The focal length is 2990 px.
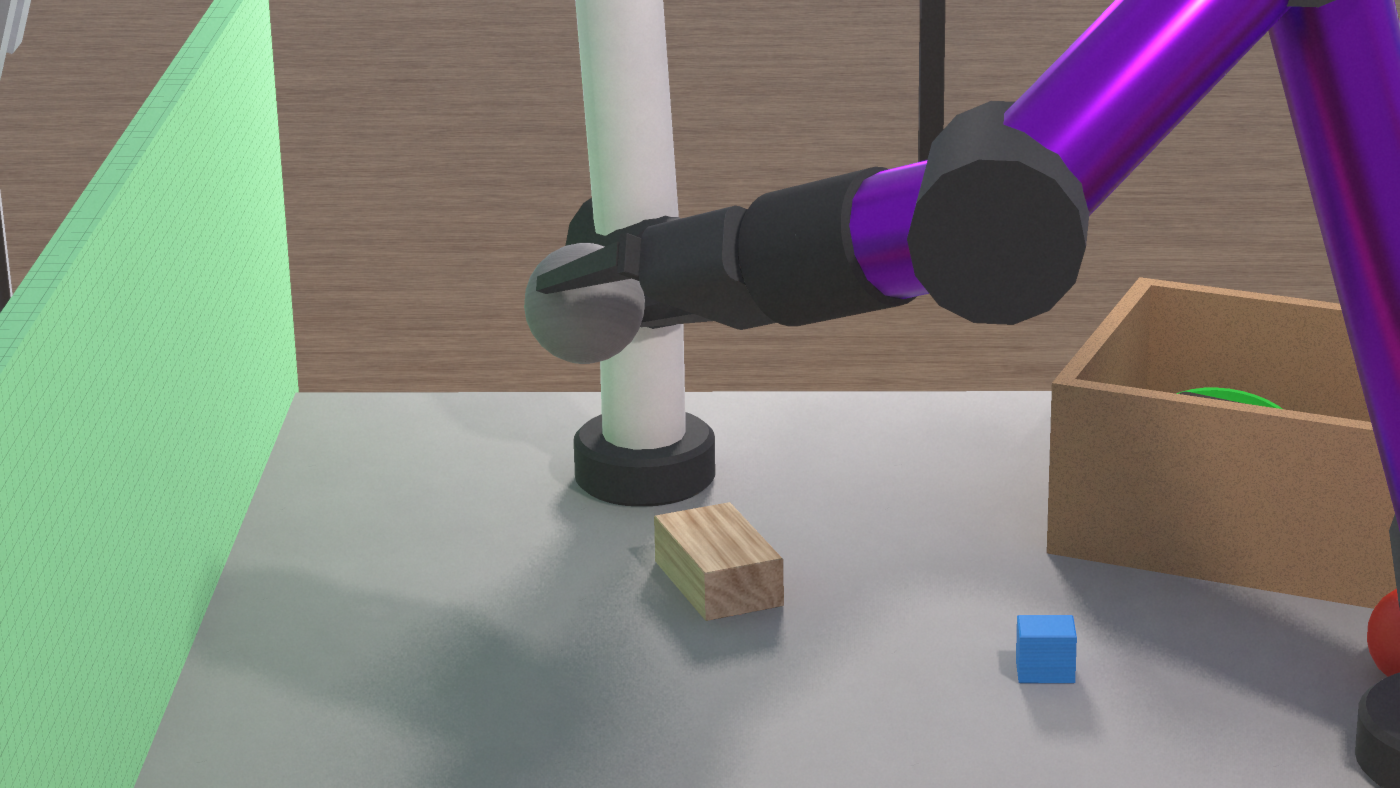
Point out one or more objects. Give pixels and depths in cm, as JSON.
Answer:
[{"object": "ball", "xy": [583, 312], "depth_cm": 162.2}]

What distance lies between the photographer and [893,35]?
20.210 feet

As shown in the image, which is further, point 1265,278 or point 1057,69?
point 1265,278

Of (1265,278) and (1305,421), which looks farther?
(1265,278)

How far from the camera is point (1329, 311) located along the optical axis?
2001 mm

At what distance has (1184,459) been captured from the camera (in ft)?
6.149

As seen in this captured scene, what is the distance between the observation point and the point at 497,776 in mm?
1691

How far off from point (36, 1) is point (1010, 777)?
5213 millimetres

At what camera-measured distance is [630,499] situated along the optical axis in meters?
2.010

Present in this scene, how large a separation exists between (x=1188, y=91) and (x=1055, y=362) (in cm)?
309.8

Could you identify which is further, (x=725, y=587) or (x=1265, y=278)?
(x=1265, y=278)

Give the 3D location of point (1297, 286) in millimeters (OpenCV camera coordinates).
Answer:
(962, -173, 4813)

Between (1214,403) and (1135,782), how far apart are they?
0.291m

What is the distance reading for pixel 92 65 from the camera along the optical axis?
19.901 ft

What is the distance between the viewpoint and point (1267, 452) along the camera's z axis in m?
1.850

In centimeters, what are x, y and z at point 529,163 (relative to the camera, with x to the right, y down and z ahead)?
(-31.1, -42.0, 544.8)

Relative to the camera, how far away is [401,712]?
176.1 cm

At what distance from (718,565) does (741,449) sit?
252mm
